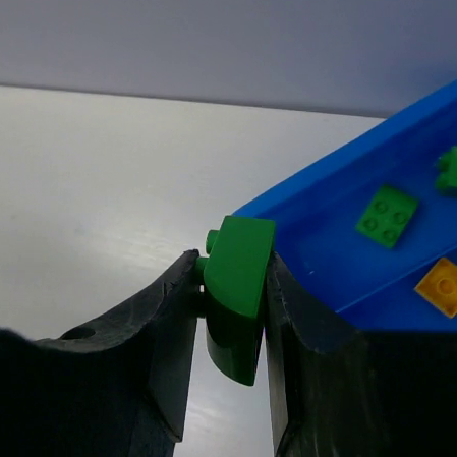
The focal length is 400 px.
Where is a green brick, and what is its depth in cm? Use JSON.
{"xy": [390, 212], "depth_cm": 31.3}
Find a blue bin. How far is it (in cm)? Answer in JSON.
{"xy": [360, 278], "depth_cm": 32.7}
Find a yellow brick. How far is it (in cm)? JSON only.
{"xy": [446, 286], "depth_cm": 29.0}
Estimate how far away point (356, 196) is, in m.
0.337
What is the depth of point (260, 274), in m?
0.123
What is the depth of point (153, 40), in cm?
32.0
